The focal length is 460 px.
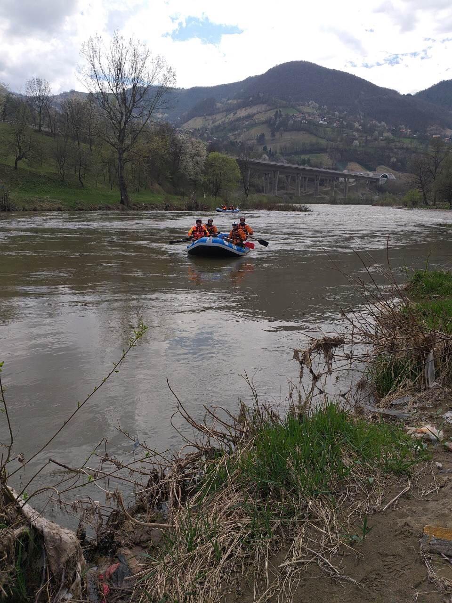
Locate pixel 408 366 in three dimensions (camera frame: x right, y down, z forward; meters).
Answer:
(1.87, 0.66, 4.72)

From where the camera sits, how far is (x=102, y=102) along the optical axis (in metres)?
39.7

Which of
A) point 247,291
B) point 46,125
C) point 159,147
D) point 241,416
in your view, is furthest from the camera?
point 46,125

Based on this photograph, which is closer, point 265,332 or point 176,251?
point 265,332

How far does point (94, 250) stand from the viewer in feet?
54.7

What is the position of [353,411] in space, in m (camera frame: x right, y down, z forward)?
(1.16, 1.00, 4.20)

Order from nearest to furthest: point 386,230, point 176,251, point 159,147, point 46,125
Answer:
point 176,251 < point 386,230 < point 159,147 < point 46,125

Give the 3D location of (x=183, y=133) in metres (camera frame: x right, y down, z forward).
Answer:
(-6.42, -25.66, 70.31)

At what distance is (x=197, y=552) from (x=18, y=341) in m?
5.11

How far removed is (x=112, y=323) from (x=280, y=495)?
545cm

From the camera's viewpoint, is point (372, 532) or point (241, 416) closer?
point (372, 532)

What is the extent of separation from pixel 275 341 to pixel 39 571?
4.96 meters

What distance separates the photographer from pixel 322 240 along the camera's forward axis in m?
22.5

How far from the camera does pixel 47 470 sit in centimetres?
351

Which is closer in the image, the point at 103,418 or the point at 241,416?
the point at 241,416

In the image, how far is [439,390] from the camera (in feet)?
14.4

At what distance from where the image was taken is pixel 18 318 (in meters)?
7.74

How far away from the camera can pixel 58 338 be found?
266 inches

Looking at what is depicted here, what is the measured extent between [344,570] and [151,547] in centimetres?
107

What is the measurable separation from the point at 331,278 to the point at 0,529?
10.9m

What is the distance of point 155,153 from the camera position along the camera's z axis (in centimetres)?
5844

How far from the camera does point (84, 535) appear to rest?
2.72 metres

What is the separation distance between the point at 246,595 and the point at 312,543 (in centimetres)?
43
